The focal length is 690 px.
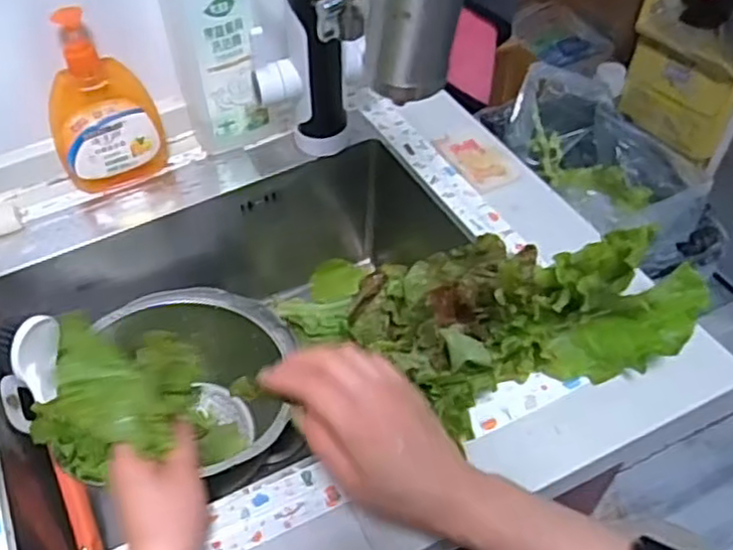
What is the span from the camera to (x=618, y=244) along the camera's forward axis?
51.3 centimetres

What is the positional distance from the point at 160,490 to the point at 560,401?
31.2 centimetres

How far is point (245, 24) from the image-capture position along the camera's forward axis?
0.658 m

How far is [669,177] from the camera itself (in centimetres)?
77.5

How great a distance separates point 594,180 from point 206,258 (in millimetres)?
464

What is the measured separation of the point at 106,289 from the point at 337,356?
1.273ft

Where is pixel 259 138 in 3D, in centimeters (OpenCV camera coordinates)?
(-12.4, -15.4, 77.0)

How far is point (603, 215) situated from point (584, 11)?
108.0 centimetres

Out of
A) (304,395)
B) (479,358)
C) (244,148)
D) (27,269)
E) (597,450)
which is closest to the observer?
(304,395)

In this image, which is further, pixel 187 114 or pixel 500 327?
pixel 187 114

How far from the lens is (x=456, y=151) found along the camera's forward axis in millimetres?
729

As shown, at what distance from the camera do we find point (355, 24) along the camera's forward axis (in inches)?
19.00

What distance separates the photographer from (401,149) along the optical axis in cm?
74.6

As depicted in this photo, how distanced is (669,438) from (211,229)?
1040 millimetres

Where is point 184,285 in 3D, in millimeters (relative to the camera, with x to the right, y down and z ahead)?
(-211, 12, 773)

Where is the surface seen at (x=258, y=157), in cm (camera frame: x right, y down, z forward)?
(-12.1, -12.7, 74.2)

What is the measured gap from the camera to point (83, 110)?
0.658 m

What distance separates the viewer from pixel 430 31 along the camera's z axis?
439 millimetres

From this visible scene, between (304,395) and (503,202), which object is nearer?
(304,395)

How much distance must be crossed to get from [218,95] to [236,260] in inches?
8.01

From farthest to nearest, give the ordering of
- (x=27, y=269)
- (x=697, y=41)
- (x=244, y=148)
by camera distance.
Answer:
(x=697, y=41)
(x=244, y=148)
(x=27, y=269)

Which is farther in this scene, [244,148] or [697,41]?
[697,41]

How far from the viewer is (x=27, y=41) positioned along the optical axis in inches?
25.59
